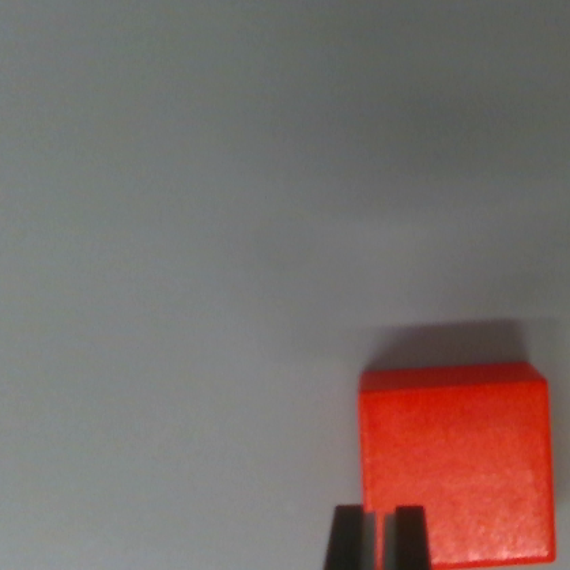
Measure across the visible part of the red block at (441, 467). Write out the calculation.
Real span: about 4.4 cm
Edge pixels: (363, 472), (549, 462)
Span in pixels = sqrt((549 - 363)^2 + (472 - 462)^2) = 186 px
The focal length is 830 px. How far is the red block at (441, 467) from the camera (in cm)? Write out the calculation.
Distance = focal length * real span / span in pixels = 830 * 4.4 / 186 = 19.6 cm
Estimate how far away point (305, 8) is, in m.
0.210
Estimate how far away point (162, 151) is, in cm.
21.1
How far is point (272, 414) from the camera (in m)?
0.217
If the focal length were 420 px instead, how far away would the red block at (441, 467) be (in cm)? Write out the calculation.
Distance = focal length * real span / span in pixels = 420 * 4.4 / 186 = 9.9 cm
